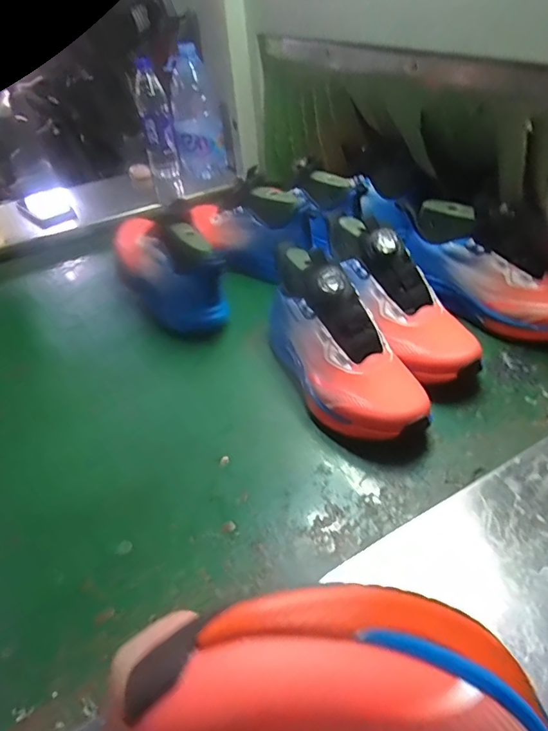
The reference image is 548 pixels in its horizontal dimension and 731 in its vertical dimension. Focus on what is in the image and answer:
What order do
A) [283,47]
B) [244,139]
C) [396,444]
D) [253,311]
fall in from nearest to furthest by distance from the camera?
[396,444]
[253,311]
[283,47]
[244,139]

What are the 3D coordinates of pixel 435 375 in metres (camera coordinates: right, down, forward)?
(0.179, 0.011, 0.525)

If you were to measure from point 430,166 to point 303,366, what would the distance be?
39.6 centimetres

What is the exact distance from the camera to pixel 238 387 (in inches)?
23.18

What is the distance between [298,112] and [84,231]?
0.461 metres

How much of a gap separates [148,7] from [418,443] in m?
1.442

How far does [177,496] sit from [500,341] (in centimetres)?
44.7

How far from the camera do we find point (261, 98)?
0.958 metres

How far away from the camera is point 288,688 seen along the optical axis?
0.128m

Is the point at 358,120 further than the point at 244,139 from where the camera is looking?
No

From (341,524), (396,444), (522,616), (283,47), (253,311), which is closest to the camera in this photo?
(522,616)

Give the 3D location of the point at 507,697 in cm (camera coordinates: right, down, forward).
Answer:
(7.5, 10.7, 15.2)

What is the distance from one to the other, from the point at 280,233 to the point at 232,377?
0.252m

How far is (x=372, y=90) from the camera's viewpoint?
701mm

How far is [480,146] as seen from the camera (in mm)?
592

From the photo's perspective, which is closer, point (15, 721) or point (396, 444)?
point (15, 721)

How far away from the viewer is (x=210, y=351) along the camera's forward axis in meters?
0.668

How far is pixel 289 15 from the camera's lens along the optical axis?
788 mm

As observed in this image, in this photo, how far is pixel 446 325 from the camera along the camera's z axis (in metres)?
0.548

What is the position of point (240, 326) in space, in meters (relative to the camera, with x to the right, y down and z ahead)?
(-0.050, -0.058, 0.702)

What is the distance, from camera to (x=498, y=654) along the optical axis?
16.1 cm

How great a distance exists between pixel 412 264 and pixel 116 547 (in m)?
0.444

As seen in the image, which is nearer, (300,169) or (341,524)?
(341,524)
